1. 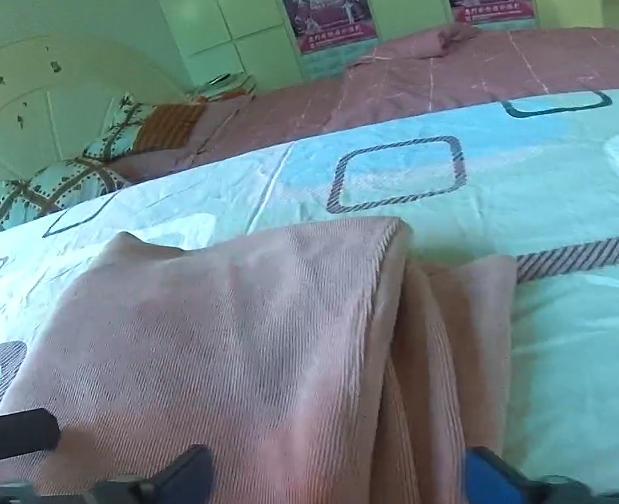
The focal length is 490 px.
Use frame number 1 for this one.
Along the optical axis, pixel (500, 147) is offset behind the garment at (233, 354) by 17.9 cm.
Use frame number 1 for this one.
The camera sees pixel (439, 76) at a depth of 135.3 cm.
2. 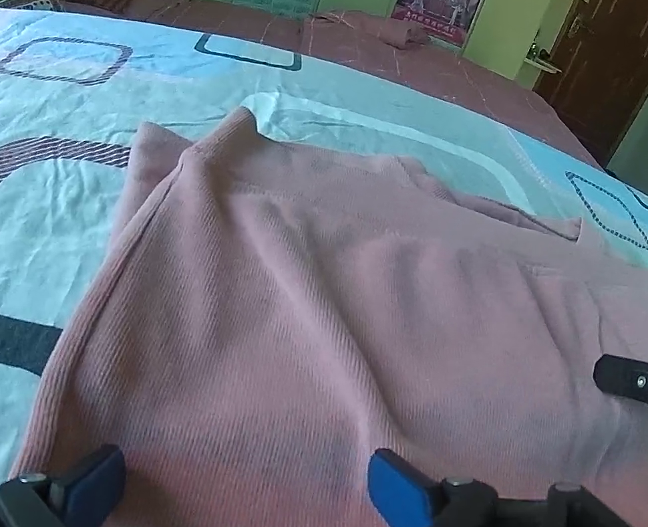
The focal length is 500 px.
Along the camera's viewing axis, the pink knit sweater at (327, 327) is 21.2 cm out.
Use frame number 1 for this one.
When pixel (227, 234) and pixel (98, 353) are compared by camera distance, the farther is pixel (227, 234).
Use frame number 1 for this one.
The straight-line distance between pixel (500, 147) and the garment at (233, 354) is 28.8 cm.
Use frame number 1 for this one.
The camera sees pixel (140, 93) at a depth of 207.0 cm.
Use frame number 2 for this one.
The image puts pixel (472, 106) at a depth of 138.1 cm.
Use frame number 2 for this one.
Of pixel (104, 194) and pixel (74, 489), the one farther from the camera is pixel (104, 194).
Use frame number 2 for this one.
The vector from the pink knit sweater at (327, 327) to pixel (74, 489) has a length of 13.5 cm.
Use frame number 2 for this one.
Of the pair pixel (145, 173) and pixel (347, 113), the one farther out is pixel (347, 113).
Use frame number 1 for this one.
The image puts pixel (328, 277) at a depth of 21.4 cm.
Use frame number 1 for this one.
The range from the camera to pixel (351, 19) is 221.1 cm.
